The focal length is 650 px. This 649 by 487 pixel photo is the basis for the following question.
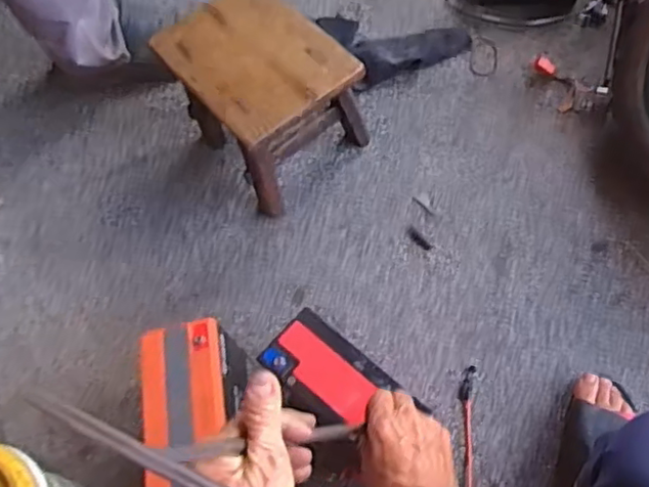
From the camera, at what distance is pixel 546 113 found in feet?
3.102

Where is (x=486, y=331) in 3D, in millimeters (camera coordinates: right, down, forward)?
(218, 117, 829)

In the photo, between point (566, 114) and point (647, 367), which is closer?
point (647, 367)

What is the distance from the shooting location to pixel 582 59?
3.230 ft

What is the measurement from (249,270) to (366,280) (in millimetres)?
165

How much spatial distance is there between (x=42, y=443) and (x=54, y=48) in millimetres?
540

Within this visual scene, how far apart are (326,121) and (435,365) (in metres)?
0.366

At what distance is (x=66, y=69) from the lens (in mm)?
1126

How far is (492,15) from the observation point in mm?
1020

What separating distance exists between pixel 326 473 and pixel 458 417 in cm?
17.4

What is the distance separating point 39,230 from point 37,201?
49 millimetres

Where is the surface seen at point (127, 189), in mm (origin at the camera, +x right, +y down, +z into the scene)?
(-278, -80, 1026)

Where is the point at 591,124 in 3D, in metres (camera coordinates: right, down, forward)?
(0.407, -0.182, 0.923)

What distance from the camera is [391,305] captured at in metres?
0.871

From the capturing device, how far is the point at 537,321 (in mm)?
823

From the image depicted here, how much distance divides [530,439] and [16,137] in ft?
2.972

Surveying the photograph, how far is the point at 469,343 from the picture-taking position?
0.829 metres

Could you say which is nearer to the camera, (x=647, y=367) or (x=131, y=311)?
(x=647, y=367)

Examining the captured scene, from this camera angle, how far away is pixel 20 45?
1.165 meters

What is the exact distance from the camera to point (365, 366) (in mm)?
670

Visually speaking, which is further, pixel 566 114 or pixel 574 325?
pixel 566 114
